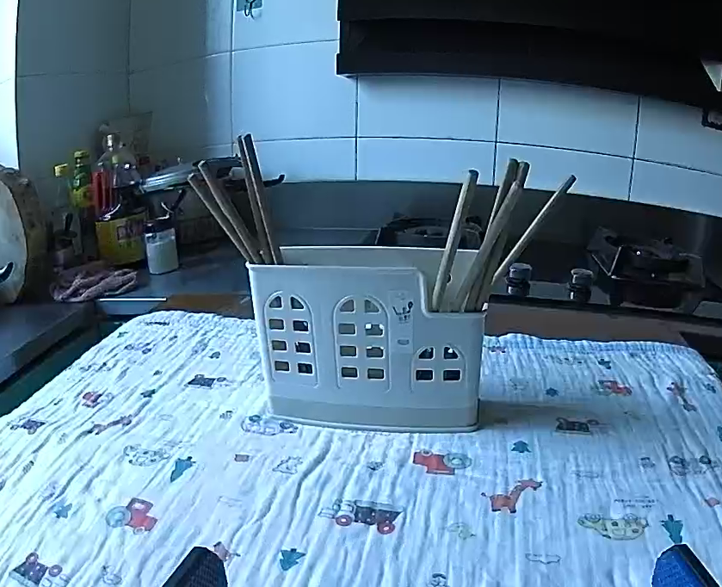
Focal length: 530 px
Is the surface at (660, 488) nearer than 0.54 m to the camera or not?
Yes.
Tell me if the surface at (644, 129) is beyond 1.4 m from the camera.
No.
depth of the surface at (212, 515)
(in m)
Around 0.345 m.
Farther one, the surface at (533, 361) or the surface at (304, 104)?
The surface at (304, 104).
distance the surface at (533, 361) and the surface at (304, 104)
(in m)
Around 0.956 m.
What is the depth value of the surface at (336, 201) in m?
Around 1.296 m.
Tell me the distance between the surface at (660, 488) and the surface at (644, 129). (in m)
Around 1.029 m.
